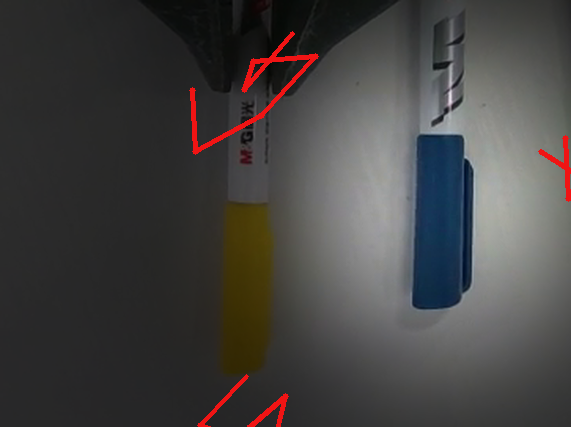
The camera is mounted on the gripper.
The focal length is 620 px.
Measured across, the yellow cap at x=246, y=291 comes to 0.5 inches.
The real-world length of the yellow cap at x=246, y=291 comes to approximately 1.7 inches.
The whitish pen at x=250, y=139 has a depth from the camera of 5.9 inches.
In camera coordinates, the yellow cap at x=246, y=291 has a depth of 5.9 inches.
